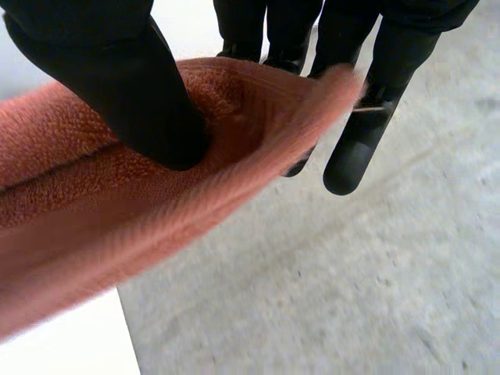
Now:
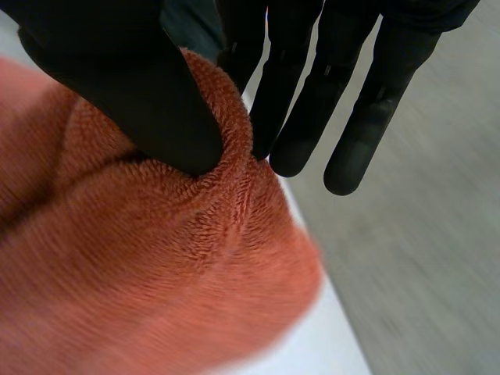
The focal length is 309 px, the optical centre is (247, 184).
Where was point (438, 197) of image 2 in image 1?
[230, 297]
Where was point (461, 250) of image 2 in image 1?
[243, 342]
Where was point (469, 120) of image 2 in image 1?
[252, 235]
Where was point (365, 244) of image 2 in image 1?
[175, 342]
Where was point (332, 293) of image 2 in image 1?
out of view
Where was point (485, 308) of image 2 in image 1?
out of view
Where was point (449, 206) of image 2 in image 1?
[237, 305]
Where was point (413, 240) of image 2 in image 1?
[211, 336]
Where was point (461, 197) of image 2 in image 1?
[244, 297]
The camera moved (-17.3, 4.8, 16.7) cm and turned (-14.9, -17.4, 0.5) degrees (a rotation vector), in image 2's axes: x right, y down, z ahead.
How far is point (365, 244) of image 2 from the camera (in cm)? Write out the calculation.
Match in image 1: (175, 342)
Lens distortion: small
Without the rotation = (175, 342) rotated by (14.9, 17.4, -0.5) degrees = (274, 248)
Shift in x = 274 - 365 = -91 px
Pixels from centre = 274 - 247 = 27 px
Depth = (focal length * move right - pixels from centre * move ahead) / shift = (309 * (-17.3) - 27 * 16.7) / (-91) = (-5345.7 - 450.9) / (-91) = -5796.6 / (-91) = 63.7 cm
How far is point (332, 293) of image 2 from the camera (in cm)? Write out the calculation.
Match in image 1: out of view, so can't triangulate
Depth by eye: about 61.5 cm
